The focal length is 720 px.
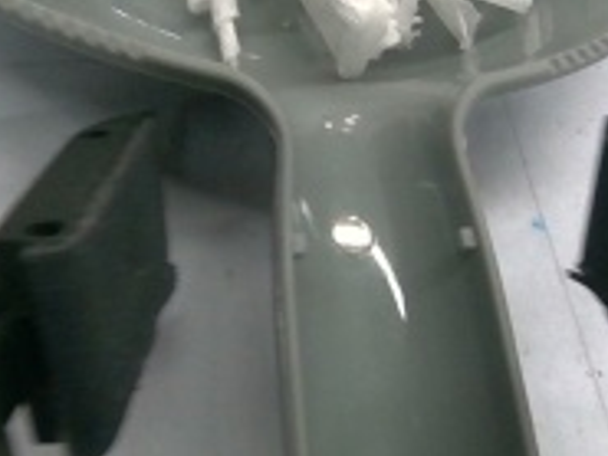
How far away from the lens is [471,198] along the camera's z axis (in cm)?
9.1

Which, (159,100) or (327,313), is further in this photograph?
(159,100)

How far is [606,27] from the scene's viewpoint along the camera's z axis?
0.12 m

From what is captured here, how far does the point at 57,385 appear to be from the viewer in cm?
7.3

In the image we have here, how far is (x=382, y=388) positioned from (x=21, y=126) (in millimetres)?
76

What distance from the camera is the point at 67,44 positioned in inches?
3.71

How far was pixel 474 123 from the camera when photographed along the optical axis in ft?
0.45

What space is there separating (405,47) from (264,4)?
2.6 centimetres

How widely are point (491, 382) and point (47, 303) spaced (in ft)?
0.16

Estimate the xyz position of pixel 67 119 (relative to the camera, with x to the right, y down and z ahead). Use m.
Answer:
(-0.040, -0.018, 0.122)

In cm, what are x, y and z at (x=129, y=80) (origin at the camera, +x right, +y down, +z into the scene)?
(-2.9, -2.4, 11.9)

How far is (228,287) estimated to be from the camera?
4.63 inches

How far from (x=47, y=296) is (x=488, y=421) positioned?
49 millimetres

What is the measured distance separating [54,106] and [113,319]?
6.0 cm

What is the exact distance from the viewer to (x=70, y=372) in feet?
0.24

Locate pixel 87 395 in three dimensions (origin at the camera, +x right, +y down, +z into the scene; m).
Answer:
(-0.022, 0.017, 0.073)

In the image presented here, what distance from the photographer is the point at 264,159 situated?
123 millimetres

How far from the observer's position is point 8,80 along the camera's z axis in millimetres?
122

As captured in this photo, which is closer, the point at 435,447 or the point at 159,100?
the point at 435,447

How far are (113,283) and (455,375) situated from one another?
4.0 cm
